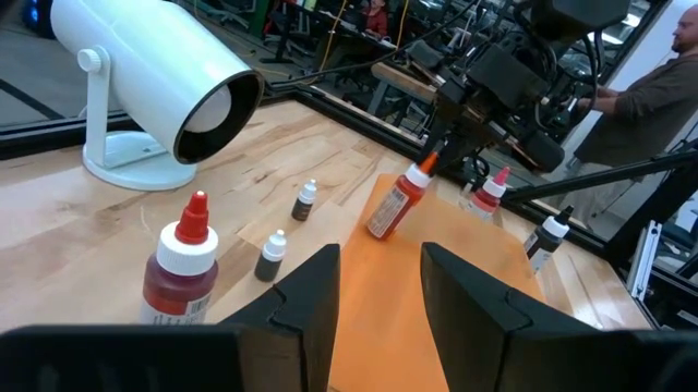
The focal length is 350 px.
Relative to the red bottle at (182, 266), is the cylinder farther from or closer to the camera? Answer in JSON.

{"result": "farther"}

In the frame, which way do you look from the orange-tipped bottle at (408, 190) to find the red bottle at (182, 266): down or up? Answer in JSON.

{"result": "down"}

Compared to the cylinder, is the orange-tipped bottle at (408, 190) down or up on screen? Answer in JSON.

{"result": "down"}

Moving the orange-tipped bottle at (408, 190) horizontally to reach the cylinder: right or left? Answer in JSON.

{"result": "left"}

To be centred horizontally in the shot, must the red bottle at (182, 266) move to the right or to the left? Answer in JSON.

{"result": "right"}

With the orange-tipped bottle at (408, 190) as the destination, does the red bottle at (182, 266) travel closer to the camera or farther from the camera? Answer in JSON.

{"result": "farther"}

